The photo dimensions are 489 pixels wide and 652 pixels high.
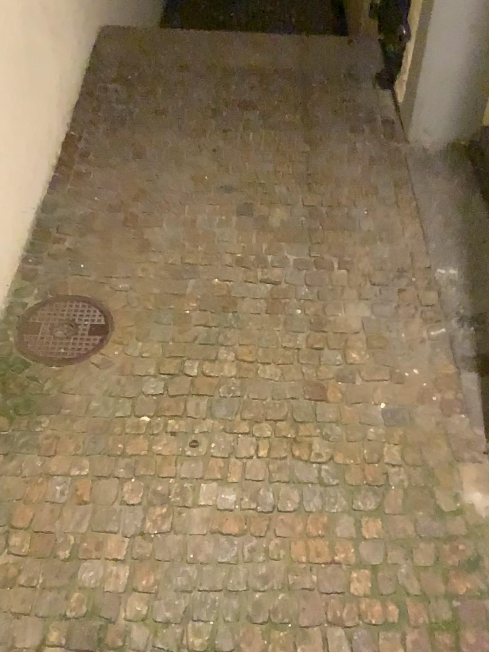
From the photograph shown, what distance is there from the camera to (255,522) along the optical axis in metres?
1.94

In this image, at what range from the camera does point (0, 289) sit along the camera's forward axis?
239 centimetres

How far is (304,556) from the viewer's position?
6.17 feet

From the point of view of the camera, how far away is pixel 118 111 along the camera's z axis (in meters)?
3.28

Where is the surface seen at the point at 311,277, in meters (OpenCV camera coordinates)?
(0.22, -0.16, 2.57)

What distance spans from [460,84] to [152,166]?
3.88ft

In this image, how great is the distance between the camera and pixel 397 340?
2368mm

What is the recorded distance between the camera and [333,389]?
2235 mm

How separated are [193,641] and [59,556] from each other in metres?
0.39

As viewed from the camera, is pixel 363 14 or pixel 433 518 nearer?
pixel 433 518

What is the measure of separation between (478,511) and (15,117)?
1786 millimetres

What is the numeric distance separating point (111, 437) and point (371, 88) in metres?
2.08

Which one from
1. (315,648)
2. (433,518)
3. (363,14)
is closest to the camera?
(315,648)

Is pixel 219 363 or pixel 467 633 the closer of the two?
pixel 467 633

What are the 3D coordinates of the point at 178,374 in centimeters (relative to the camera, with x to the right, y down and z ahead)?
(-19, 14, 228)

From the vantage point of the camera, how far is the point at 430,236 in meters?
2.69

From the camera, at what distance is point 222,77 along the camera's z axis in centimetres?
350

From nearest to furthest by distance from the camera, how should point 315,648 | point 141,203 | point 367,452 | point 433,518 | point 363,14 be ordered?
point 315,648 < point 433,518 < point 367,452 < point 141,203 < point 363,14

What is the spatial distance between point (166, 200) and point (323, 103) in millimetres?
922

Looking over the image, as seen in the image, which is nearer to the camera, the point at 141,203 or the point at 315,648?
the point at 315,648

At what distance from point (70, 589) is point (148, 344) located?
30.8 inches

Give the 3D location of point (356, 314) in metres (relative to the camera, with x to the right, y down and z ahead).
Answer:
(0.35, -0.04, 2.45)

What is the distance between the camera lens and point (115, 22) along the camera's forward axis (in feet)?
13.6
